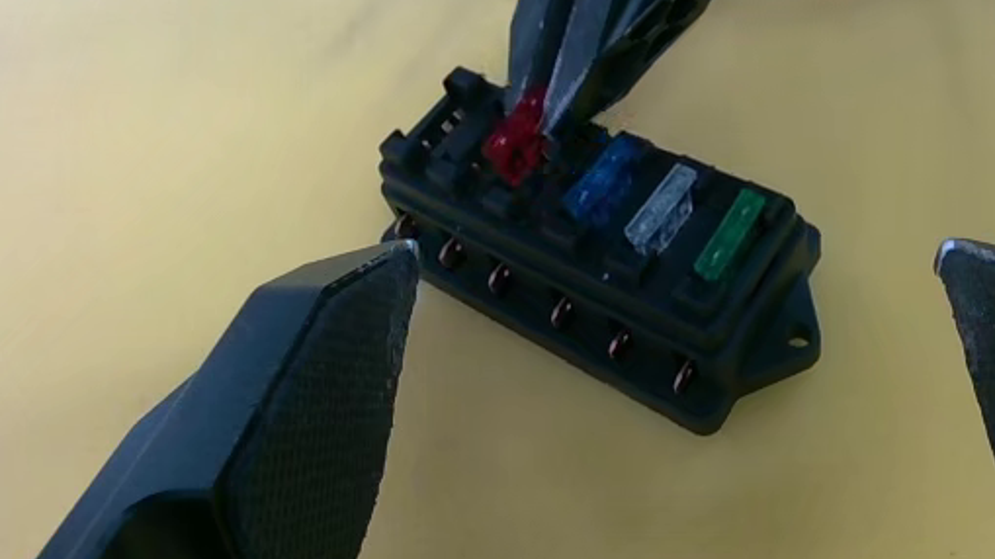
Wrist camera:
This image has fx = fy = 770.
Tell me how wide the fuse box located at (655, 268) is. I need it in cm. Use a full sentence. Answer: For the fuse box located at (655, 268), the width is 4.7 cm.
How long is the fuse box located at (655, 268) at its longest point (cm)? Use a full sentence. Answer: In real life, the fuse box located at (655, 268) is about 9.5 cm long.
How long would a straight line from the red fuse located at (517, 145) to the fuse box located at (655, 268) be (cm)? Use a full sentence. Answer: The actual distance between the red fuse located at (517, 145) and the fuse box located at (655, 268) is close to 3.8 cm.
camera to the blue fuse located at (595, 196) distance pls
I need it in cm. Use a full sentence. Answer: The depth of the blue fuse located at (595, 196) is 14.5 cm.
